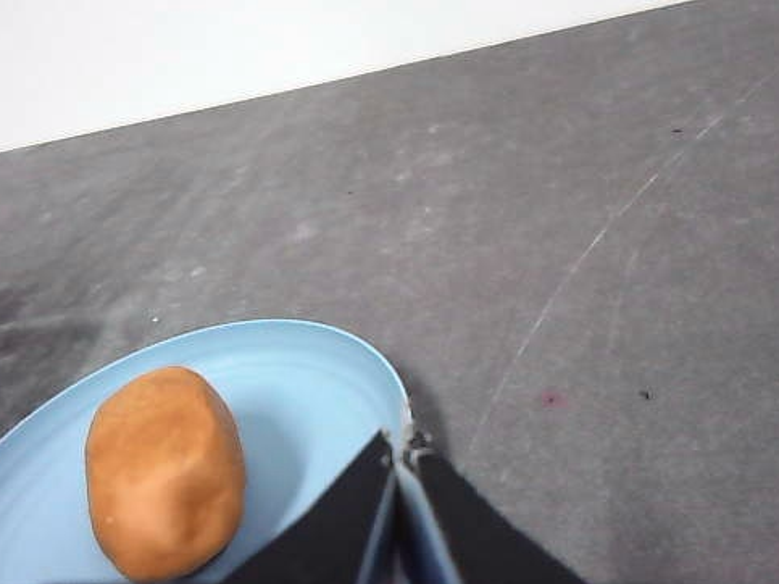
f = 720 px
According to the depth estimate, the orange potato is 9.5 inches from the camera.
